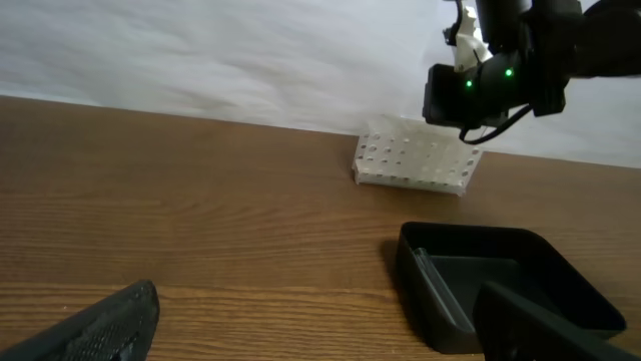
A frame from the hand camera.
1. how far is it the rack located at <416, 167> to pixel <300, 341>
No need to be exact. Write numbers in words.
Thirteen inches
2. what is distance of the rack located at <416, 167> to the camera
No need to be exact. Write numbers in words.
Nineteen inches
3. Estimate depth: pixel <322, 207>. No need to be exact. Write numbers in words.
Seventeen inches
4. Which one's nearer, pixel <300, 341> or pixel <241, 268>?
Pixel <300, 341>
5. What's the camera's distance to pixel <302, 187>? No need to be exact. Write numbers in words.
Eighteen inches
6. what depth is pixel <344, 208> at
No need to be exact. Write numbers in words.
Seventeen inches
